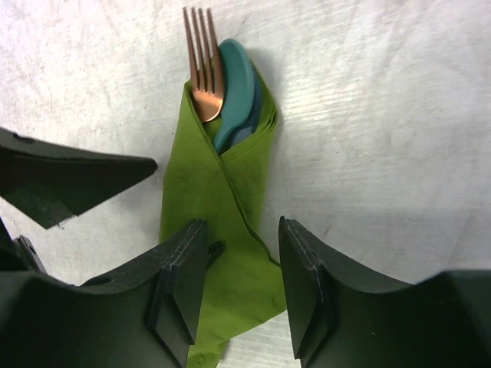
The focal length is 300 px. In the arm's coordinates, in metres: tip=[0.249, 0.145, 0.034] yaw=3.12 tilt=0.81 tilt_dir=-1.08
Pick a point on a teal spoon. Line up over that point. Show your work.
Teal spoon: at (239, 72)
Spot straight below the gripper: (262, 207)
Error right in the picture ≈ -0.012 m
Error up in the picture ≈ 0.074 m
Picture right, in the arm's axes = (cos(yaw), sin(yaw)) = (cos(3.12), sin(3.12)) = (-1.000, 0.022)
Picture up, in the arm's axes = (-sin(yaw), cos(yaw)) = (-0.022, -1.000)
Move = error right × picture right + error up × picture up = -0.012 × (-1.000, 0.022) + 0.074 × (-0.022, -1.000) = (0.010, -0.074) m
Goal = tip + move = (0.249, 0.145) + (0.010, -0.074) = (0.259, 0.071) m
Distance to move = √(0.010² + (-0.074)²) = 0.075 m
Already lined up (within 0.02 m)? 0.075 ≥ 0.02, so no
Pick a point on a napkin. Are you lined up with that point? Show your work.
Napkin: at (219, 189)
Spot straight below the gripper: (262, 207)
Error right in the picture ≈ -0.022 m
Error up in the picture ≈ 0.010 m
Picture right, in the arm's axes = (cos(yaw), sin(yaw)) = (cos(3.12), sin(3.12)) = (-1.000, 0.022)
Picture up, in the arm's axes = (-sin(yaw), cos(yaw)) = (-0.022, -1.000)
Move = error right × picture right + error up × picture up = -0.022 × (-1.000, 0.022) + 0.010 × (-0.022, -1.000) = (0.022, -0.010) m
Goal = tip + move = (0.249, 0.145) + (0.022, -0.010) = (0.271, 0.135) m
Distance to move = √(0.022² + (-0.010)²) = 0.024 m
Lined up (within 0.02 m)? 0.024 ≥ 0.02, so no
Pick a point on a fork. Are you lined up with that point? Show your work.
Fork: at (207, 74)
Spot straight below the gripper: (262, 207)
Error right in the picture ≈ -0.034 m
Error up in the picture ≈ 0.074 m
Picture right, in the arm's axes = (cos(yaw), sin(yaw)) = (cos(3.12), sin(3.12)) = (-1.000, 0.022)
Picture up, in the arm's axes = (-sin(yaw), cos(yaw)) = (-0.022, -1.000)
Move = error right × picture right + error up × picture up = -0.034 × (-1.000, 0.022) + 0.074 × (-0.022, -1.000) = (0.032, -0.075) m
Goal = tip + move = (0.249, 0.145) + (0.032, -0.075) = (0.281, 0.070) m
Distance to move = √(0.032² + (-0.075)²) = 0.082 m
Lined up (within 0.02 m)? 0.082 ≥ 0.02, so no
